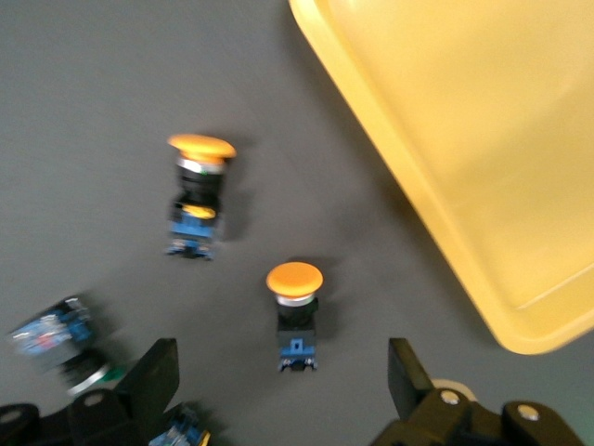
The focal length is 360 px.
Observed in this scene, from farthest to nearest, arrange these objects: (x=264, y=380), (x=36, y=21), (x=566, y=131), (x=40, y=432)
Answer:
(x=264, y=380) > (x=566, y=131) > (x=36, y=21) > (x=40, y=432)

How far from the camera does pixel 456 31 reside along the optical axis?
0.232 meters

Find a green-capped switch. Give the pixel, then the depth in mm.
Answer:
[65,345], 262 mm

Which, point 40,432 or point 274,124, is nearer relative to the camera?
point 40,432

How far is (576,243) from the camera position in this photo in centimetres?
28.6

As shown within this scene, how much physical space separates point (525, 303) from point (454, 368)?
83mm

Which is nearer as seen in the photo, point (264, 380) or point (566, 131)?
point (566, 131)

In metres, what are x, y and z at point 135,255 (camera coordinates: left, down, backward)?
(0.125, 0.024, -0.271)

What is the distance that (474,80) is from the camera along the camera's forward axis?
0.242 metres

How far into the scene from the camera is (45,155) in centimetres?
24.6

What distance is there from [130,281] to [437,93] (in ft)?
0.865

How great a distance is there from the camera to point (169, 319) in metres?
0.289

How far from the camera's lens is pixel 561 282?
0.968 feet

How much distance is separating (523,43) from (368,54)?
10.4 cm

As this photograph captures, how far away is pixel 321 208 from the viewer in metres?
0.267

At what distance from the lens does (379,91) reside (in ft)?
0.790

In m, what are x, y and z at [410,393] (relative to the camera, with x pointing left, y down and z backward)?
(-0.036, 0.055, -0.117)

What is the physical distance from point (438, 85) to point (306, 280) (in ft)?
0.530
